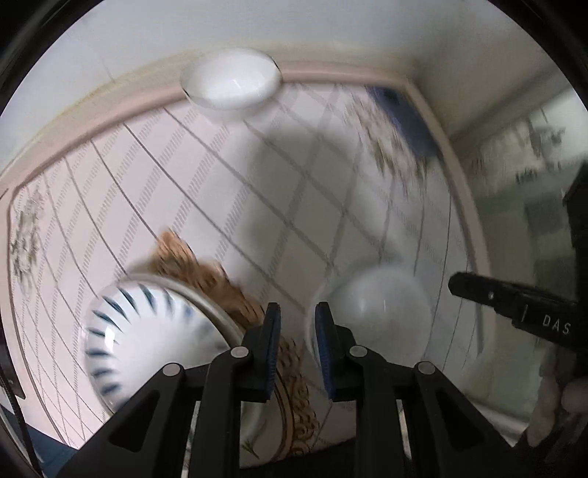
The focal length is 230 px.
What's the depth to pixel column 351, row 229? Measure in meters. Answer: 0.253m
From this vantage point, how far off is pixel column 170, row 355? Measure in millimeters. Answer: 183mm
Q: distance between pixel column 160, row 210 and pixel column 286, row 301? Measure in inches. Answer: 6.8in
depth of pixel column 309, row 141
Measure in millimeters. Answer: 260mm
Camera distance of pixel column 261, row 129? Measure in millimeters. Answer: 251mm
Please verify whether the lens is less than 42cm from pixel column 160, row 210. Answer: yes
